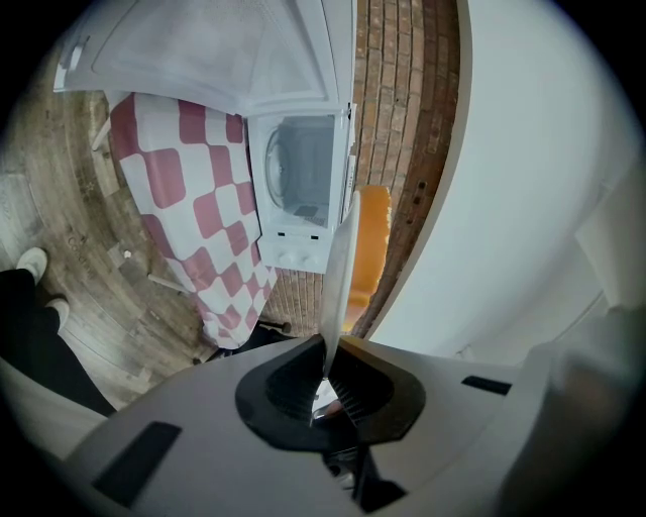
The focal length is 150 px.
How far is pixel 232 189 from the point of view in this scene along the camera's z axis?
318 mm

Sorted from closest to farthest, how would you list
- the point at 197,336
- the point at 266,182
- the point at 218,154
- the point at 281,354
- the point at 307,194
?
the point at 281,354 → the point at 218,154 → the point at 266,182 → the point at 307,194 → the point at 197,336

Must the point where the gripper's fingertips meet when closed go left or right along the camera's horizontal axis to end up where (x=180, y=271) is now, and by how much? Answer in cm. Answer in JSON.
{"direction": "left", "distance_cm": 27.3}

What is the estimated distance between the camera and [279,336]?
1.36 meters

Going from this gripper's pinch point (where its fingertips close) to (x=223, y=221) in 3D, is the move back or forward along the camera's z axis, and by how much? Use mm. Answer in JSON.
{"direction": "forward", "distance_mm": 197}

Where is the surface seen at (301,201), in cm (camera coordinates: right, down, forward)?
(-8.7, -23.7, 60.4)

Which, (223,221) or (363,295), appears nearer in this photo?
(363,295)

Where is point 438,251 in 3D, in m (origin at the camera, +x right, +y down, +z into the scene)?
(0.578, -0.033, 0.651)

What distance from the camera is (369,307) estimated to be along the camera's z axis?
1.19 m

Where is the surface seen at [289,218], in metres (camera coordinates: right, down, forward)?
(-0.104, -0.126, 0.462)

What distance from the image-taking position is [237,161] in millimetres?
309

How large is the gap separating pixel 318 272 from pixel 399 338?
1.26 metres

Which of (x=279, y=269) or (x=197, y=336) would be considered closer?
(x=279, y=269)

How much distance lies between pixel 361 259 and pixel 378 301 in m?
1.17

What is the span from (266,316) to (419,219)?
1.63 m

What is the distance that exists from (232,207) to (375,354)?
39.9 cm

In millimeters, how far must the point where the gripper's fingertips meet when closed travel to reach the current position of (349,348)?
28

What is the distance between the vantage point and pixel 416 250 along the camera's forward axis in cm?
73.1

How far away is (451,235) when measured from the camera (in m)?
0.59

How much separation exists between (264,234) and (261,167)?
0.642 feet

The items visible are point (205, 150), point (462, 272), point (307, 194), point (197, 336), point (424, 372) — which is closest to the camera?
point (424, 372)

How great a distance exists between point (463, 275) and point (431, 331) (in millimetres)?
690

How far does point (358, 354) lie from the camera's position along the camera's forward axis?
0.07m

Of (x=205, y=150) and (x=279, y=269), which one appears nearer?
(x=205, y=150)

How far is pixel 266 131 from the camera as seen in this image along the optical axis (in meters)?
0.32

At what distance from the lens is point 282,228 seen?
435mm

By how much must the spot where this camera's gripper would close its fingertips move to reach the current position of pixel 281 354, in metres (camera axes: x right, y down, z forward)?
(-0.030, -0.002, -0.038)
